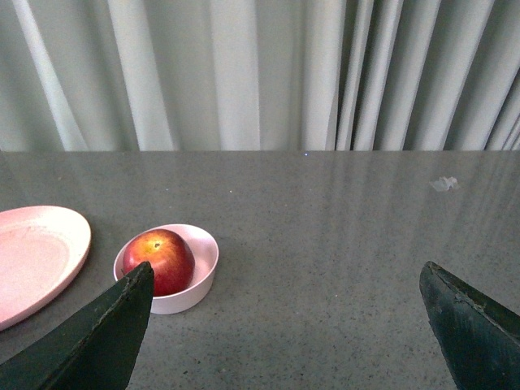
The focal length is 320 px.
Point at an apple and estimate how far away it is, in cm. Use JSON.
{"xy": [161, 247], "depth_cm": 35.3}
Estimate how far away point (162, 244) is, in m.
0.35
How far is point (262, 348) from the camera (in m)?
0.33
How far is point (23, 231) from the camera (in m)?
0.48
